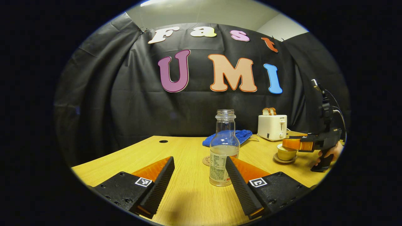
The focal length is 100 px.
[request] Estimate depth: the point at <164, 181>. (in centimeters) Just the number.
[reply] 8.5
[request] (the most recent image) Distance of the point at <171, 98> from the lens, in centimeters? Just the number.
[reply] 60.6
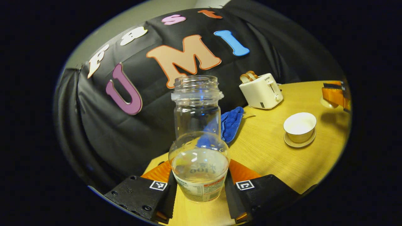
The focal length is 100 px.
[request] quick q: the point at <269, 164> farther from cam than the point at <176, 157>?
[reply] Yes
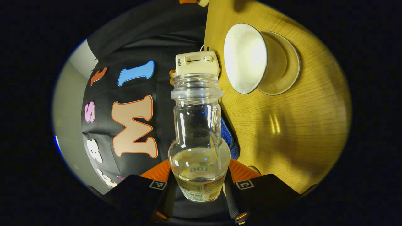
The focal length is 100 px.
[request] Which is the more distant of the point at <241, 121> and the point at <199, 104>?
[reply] point at <241, 121>
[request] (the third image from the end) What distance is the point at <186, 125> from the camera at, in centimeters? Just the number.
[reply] 62.7
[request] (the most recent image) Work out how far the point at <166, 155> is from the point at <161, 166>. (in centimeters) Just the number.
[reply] 38.6
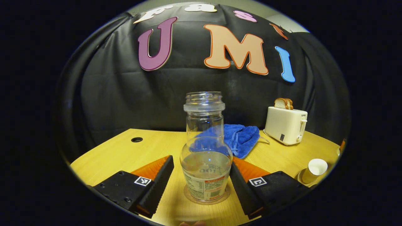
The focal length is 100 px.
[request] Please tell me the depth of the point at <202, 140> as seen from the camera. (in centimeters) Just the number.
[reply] 9.7
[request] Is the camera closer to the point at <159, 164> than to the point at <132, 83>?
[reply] Yes
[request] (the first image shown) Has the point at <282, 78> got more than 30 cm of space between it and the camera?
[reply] Yes
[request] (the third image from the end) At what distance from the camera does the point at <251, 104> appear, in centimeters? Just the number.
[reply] 50.3
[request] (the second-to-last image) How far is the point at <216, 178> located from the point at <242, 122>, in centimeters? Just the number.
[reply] 19.0
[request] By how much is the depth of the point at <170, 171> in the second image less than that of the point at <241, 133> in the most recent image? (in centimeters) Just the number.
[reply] 25.2
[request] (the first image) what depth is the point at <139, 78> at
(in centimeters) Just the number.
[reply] 58.9
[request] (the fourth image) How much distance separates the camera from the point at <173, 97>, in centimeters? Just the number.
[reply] 40.3
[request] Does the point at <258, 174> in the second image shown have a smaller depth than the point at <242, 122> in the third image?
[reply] Yes
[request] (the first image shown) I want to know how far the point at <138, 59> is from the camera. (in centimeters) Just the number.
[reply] 56.4
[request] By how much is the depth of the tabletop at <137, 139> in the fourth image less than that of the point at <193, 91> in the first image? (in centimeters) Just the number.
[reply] 25.0
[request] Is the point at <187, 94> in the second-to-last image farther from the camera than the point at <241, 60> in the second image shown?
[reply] No
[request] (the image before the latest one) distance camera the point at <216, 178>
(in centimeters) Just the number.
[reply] 8.0
